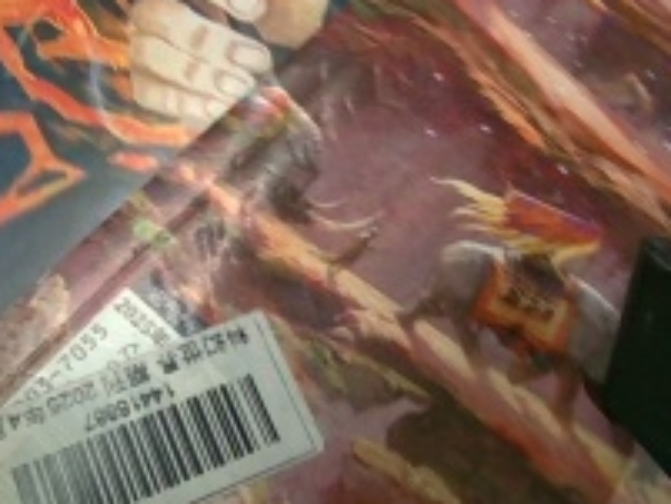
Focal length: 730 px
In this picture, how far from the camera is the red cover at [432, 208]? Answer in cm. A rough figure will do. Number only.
10
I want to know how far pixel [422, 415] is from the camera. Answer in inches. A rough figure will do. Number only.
3
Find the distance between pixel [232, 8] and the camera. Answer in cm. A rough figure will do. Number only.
12
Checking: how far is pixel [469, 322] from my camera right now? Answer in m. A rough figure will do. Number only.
0.09
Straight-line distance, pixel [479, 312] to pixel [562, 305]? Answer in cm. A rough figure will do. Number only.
1
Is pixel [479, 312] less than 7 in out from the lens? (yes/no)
yes
